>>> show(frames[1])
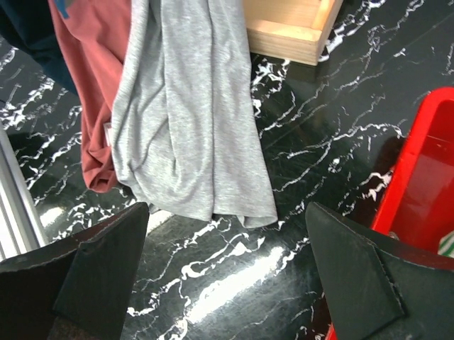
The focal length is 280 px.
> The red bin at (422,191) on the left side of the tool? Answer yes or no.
No
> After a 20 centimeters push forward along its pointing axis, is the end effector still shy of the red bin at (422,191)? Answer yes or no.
No
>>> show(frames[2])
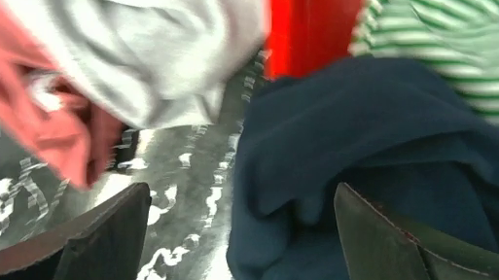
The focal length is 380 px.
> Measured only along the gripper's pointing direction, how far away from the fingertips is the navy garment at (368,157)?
About 1.6 centimeters, forward only.
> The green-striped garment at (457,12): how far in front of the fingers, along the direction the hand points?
10.7 centimeters along the approach axis.
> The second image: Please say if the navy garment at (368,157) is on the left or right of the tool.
Easy: right.
